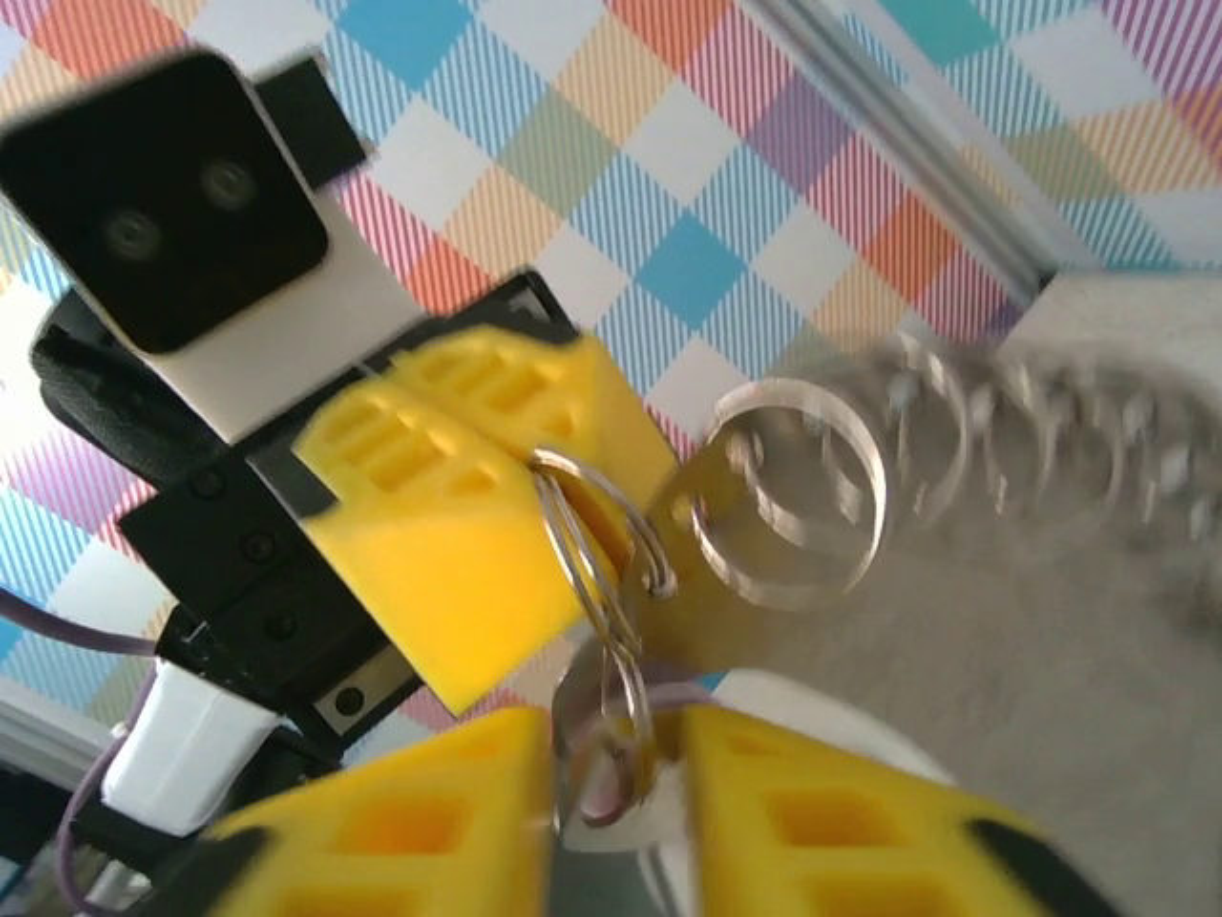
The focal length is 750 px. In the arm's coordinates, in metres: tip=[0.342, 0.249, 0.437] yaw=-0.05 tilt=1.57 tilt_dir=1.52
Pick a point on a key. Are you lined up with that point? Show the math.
Key: at (611, 791)
Where the gripper would land if lowered vertically: (614, 744)
Gap right in the picture ≈ -0.004 m
Gap up in the picture ≈ -0.004 m
Picture right, in the arm's axes = (cos(yaw), sin(yaw)) = (cos(-0.05), sin(-0.05)) = (0.999, -0.050)
Picture up, in the arm's axes = (-sin(yaw), cos(yaw)) = (0.050, 0.999)
Move = gap right * picture right + gap up * picture up = -0.004 * (0.999, -0.050) + (-0.004) * (0.050, 0.999) = (-0.004, -0.004) m
Goal = tip + move = (0.342, 0.249) + (-0.004, -0.004) = (0.338, 0.245) m
Length of the move = sqrt((-0.004)^2 + (-0.004)^2) = 0.006 m
Lined up (within 0.02 m)? 0.006 < 0.02, so yes
